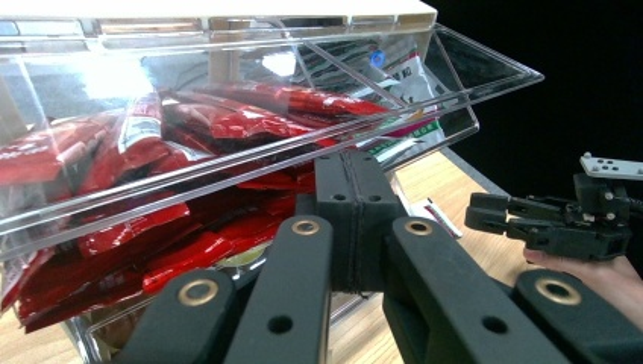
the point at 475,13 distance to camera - 115 centimeters
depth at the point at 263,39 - 16 centimeters
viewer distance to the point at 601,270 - 31 centimeters
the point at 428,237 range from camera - 7 centimeters
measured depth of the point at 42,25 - 11 centimeters
